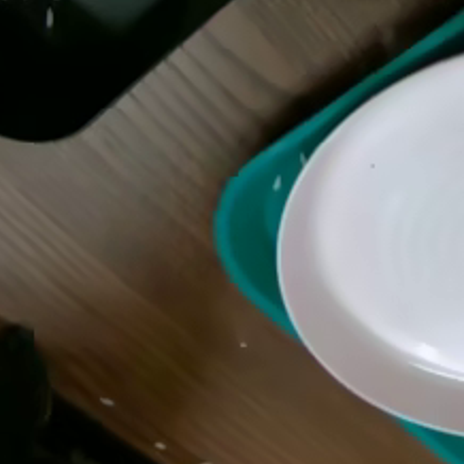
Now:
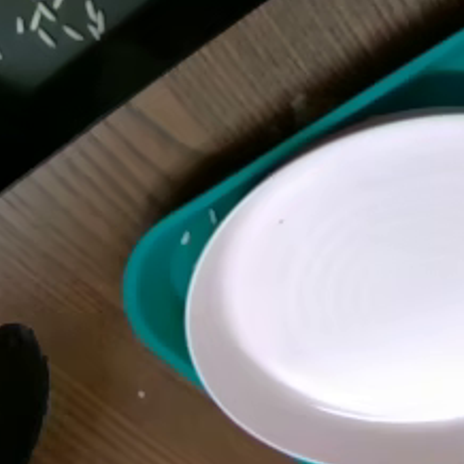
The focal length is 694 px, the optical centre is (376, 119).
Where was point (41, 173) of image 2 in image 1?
[132, 110]
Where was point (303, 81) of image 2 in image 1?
[392, 15]
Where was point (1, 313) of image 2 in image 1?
[108, 258]
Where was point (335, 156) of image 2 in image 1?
[425, 92]
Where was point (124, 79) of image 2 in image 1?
[206, 7]
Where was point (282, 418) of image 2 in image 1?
[379, 374]
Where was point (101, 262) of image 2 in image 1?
[198, 207]
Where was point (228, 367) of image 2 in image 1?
[323, 316]
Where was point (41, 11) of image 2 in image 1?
out of view
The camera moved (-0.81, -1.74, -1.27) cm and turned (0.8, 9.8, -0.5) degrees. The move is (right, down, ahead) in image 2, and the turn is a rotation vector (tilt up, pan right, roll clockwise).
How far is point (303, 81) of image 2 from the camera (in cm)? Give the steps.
In image 1: (392, 15)
Lens distortion: small
Corrected for the turn = (392, 15) rotated by (-0.8, -9.8, 0.5) degrees = (274, 23)
Disparity in y = 23 - 81 = -58 px
Pixels from centre = 23 - 119 = -96 px
Depth = (focal length * move down - pixels from centre * move ahead) / disparity = (694 * (-1.74) - (-96) * (-1.27)) / (-58) = (-1207.56 - 121.92) / (-58) = -1329.48 / (-58) = 22.9 cm
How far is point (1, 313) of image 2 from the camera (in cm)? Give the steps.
In image 1: (108, 258)
Lens distortion: too large to triangulate
Depth by eye: about 26.7 cm
